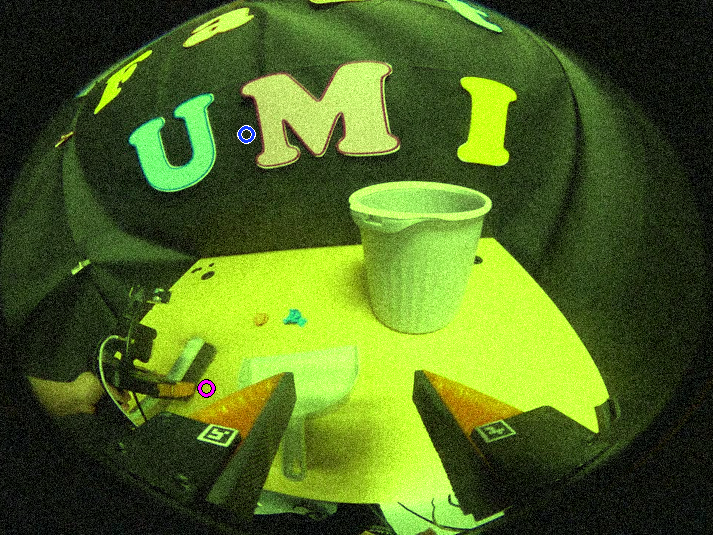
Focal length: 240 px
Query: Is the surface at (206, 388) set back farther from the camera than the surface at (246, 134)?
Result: nope
